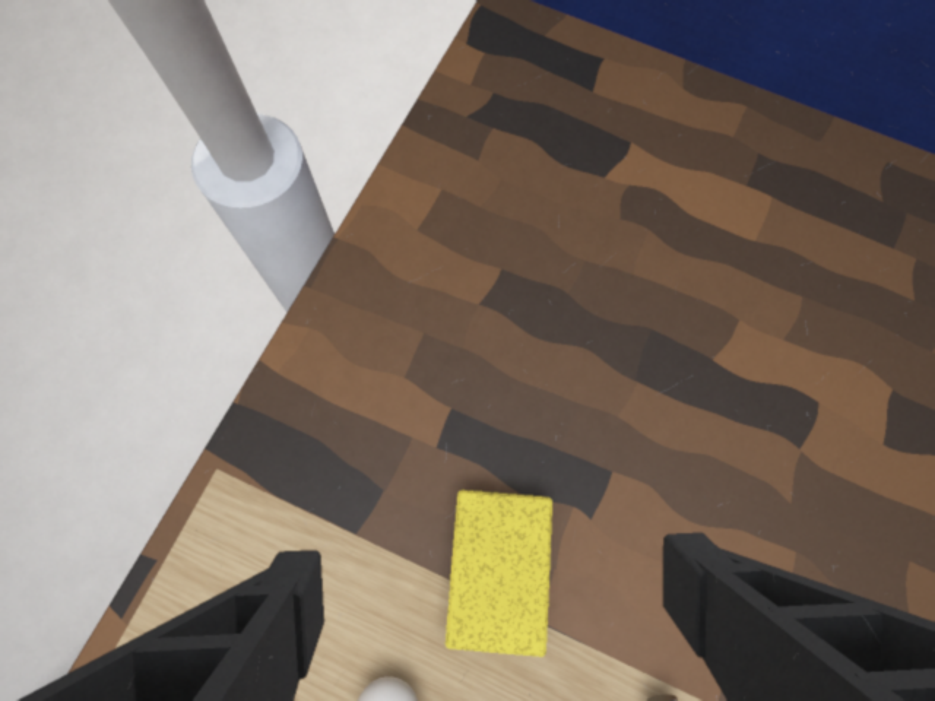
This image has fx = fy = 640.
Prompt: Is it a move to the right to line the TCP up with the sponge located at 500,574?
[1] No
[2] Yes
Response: 2

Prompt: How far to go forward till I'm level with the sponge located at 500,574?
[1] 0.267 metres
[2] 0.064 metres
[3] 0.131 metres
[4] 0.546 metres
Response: 1

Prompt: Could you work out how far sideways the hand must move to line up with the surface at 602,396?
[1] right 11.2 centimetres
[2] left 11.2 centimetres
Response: 1

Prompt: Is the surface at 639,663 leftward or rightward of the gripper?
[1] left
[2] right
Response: 2

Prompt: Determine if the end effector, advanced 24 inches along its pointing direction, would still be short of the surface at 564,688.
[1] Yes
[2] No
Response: 2

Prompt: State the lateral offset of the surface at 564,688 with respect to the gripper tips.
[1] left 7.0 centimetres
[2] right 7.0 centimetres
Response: 2

